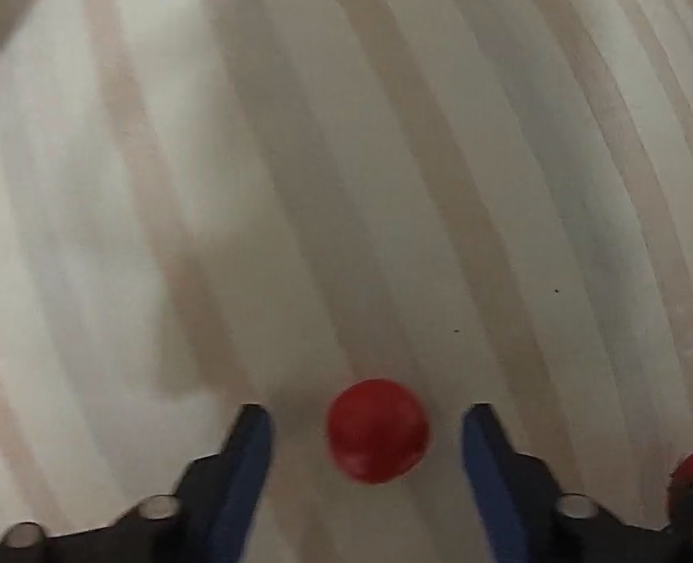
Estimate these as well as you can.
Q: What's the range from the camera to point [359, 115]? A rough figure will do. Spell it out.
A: Thirteen centimetres.
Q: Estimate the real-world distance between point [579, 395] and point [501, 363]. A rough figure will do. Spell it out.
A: Three centimetres.
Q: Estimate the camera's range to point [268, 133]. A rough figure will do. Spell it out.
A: Thirteen centimetres.
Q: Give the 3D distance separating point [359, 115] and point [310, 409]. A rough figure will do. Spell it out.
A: Eight centimetres.
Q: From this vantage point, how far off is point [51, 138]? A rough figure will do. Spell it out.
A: Twelve centimetres.
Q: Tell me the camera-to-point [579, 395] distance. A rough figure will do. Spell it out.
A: Thirteen centimetres.
